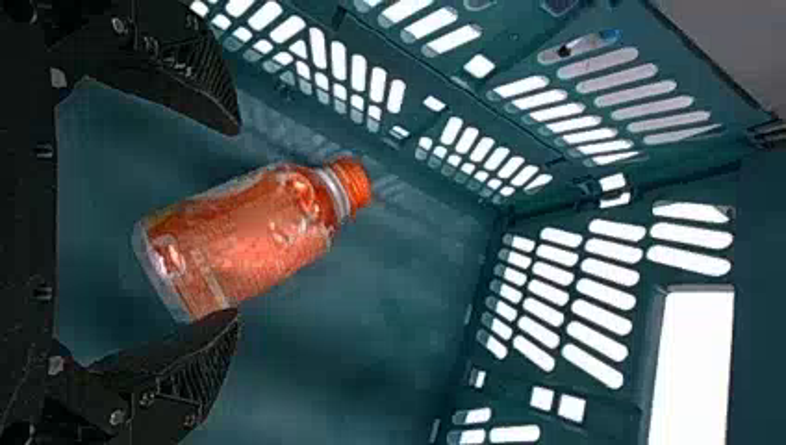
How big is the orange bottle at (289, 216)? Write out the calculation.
Actual span: about 13.1 cm
Opposite edges: (150, 279), (368, 181)
Span in the image = sqrt((368 - 150)^2 + (279 - 181)^2) = 239 px
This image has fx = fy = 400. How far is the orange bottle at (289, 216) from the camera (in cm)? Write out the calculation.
Depth = focal length * actual span / span in the image = 400 * 13.1 / 239 = 21.9 cm
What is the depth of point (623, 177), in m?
0.249
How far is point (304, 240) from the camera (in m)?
0.223
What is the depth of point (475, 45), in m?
0.195
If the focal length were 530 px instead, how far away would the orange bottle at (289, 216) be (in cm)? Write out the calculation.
Depth = focal length * actual span / span in the image = 530 * 13.1 / 239 = 29.1 cm
